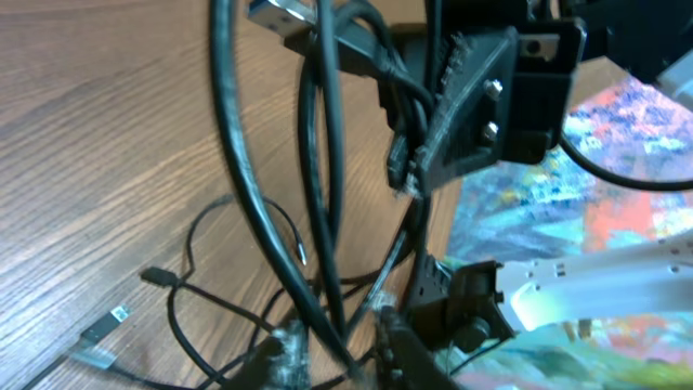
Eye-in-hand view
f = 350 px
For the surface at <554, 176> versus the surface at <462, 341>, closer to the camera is the surface at <462, 341>.
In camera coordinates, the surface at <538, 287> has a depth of 36.0 cm.
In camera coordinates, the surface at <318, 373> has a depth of 40.2 cm.
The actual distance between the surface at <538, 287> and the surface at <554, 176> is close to 64.3 cm.
